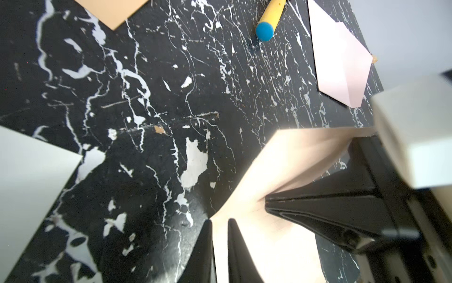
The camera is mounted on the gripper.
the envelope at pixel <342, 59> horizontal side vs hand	right
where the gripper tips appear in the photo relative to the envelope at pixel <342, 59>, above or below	below
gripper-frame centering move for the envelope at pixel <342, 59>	28 centimetres right, 7 centimetres up
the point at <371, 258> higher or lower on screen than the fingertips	lower
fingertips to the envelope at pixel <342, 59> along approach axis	33 centimetres
